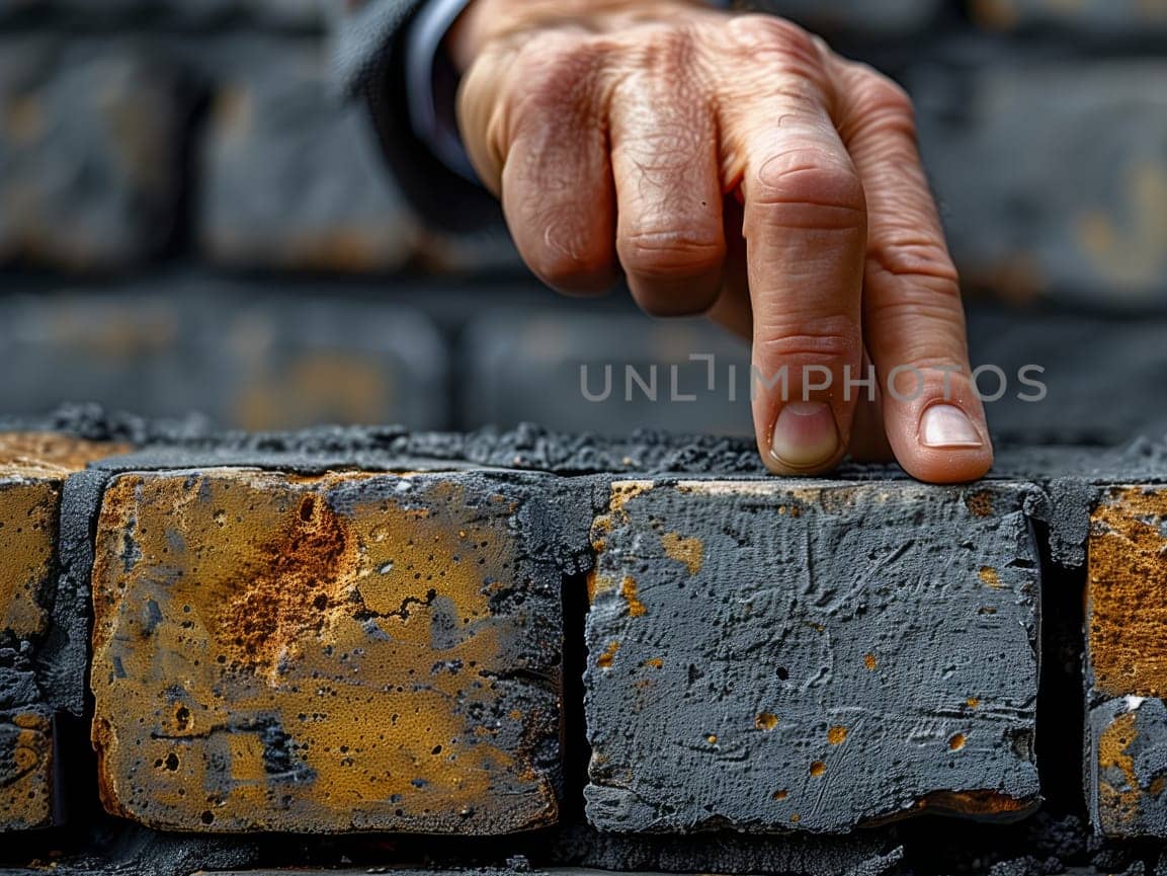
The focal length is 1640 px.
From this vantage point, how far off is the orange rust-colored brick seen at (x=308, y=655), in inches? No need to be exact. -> ~13 inches
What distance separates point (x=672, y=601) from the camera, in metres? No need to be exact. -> ~0.32 metres
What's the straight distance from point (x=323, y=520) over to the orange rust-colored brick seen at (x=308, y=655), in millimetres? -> ~27 millimetres
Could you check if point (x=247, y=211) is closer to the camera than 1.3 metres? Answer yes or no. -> Yes
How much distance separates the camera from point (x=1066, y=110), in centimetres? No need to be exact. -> ~59 centimetres
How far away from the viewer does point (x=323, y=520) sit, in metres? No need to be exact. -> ~0.33 metres
